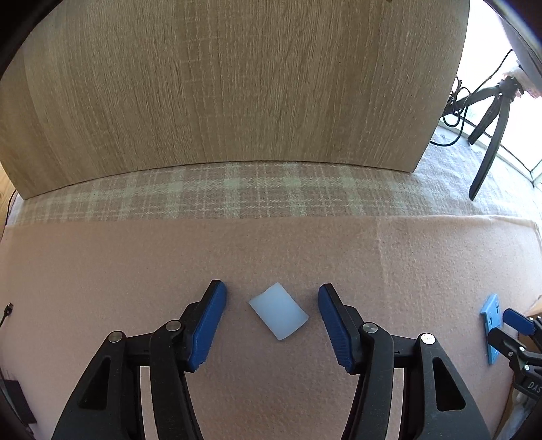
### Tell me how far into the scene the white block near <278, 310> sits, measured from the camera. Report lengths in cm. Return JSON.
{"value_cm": 11}

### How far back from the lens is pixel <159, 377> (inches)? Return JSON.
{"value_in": 2}

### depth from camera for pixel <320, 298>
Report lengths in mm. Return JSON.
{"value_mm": 114}

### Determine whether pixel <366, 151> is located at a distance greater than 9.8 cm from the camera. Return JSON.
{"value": true}

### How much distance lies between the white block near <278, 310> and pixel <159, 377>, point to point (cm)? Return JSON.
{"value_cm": 7}

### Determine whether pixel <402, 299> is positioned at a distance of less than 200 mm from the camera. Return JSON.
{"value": true}

